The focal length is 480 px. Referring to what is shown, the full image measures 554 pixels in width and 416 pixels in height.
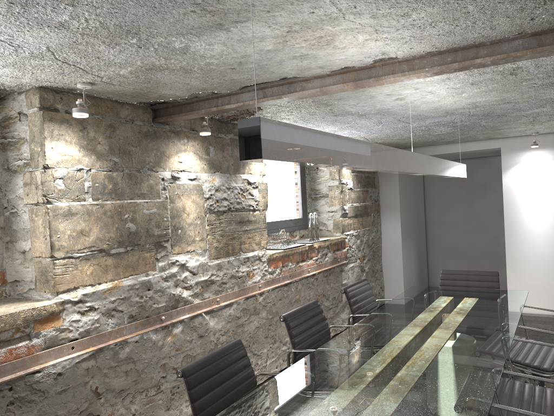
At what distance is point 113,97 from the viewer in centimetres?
272

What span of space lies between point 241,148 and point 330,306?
411cm

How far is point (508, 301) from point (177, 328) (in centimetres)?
234

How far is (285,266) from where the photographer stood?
4.39 metres

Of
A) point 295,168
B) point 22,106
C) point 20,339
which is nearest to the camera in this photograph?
point 20,339

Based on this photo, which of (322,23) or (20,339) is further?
(20,339)

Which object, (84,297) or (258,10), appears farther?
(84,297)

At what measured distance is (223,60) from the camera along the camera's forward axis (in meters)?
2.14

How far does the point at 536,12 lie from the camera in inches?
68.9

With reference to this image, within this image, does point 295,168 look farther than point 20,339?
Yes

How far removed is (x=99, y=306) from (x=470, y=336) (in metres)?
2.06

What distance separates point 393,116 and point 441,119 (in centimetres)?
57

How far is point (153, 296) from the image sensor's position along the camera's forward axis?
297cm

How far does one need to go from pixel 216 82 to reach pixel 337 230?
11.1 feet

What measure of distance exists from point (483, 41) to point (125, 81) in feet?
5.53

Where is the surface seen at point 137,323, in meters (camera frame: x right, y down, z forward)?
(-0.82, 0.68, 2.83)

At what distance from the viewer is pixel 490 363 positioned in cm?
223

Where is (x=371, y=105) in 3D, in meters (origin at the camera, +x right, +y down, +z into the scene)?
(0.66, -0.72, 3.36)

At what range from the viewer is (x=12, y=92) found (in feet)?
8.40

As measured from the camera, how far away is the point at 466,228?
744cm

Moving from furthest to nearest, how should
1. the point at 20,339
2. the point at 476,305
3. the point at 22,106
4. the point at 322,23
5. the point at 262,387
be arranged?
the point at 476,305, the point at 22,106, the point at 20,339, the point at 262,387, the point at 322,23

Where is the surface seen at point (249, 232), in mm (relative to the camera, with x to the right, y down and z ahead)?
(-227, 196, 3914)

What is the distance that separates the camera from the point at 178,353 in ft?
10.3
